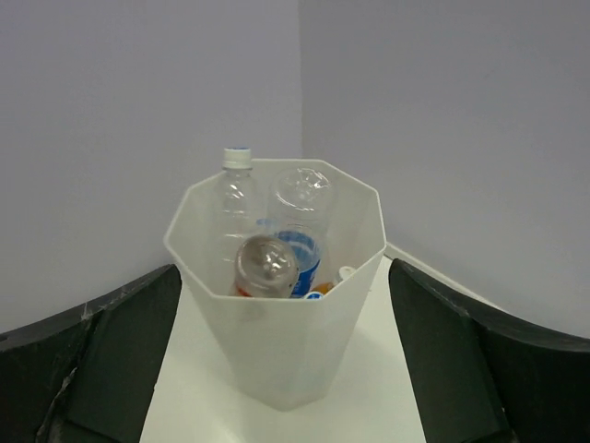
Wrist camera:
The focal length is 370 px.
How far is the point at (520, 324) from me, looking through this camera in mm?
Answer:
83 mm
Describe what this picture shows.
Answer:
A white, angular bin holding several plastic bottles stands on a pale surface in front of grey walls, with two dark gripper fingers at the lower left and right.
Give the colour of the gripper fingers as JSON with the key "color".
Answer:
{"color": "black"}
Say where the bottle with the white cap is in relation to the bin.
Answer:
The bottle with the white cap is inside the bin.
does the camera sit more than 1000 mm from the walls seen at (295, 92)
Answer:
no
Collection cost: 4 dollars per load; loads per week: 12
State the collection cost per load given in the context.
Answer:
4 dollars per load
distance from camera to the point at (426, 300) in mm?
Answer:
106 mm
